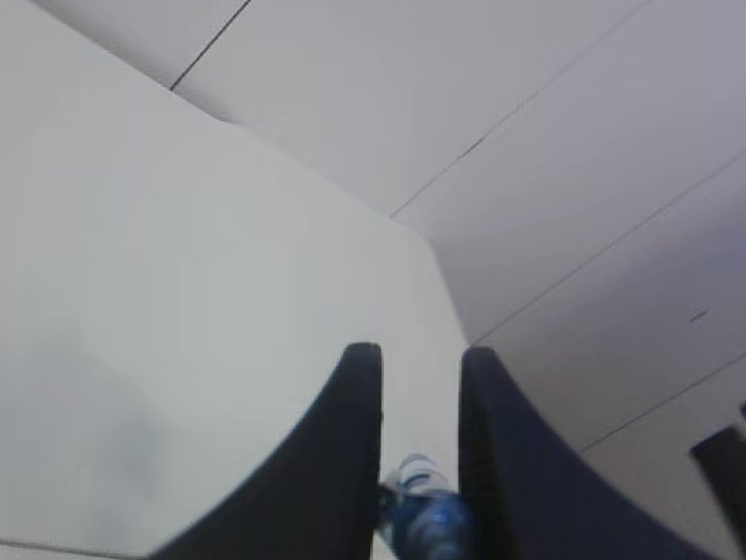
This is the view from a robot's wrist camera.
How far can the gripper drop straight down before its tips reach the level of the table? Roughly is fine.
38 cm
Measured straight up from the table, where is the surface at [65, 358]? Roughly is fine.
0 cm
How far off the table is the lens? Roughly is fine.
44 cm
